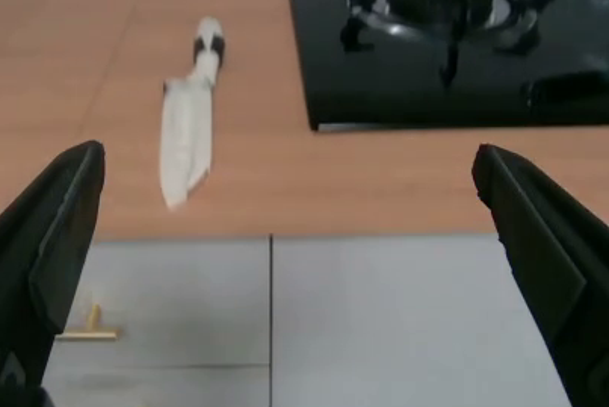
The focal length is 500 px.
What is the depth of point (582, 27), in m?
0.527
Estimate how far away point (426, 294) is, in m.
0.427
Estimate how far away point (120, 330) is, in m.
0.457
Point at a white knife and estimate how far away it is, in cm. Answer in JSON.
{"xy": [186, 132], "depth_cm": 38.7}
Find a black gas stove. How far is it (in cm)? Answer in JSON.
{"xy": [500, 34], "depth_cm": 51.7}
